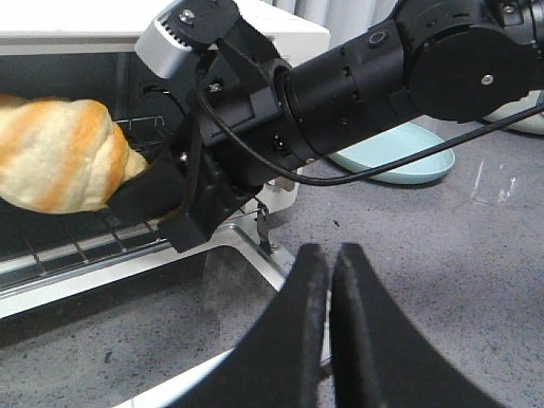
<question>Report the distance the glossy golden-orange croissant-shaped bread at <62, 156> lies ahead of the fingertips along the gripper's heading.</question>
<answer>About 176 millimeters</answer>
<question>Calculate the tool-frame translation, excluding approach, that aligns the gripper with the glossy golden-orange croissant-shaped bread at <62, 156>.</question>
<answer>Left: 148 millimeters, then down: 44 millimeters</answer>
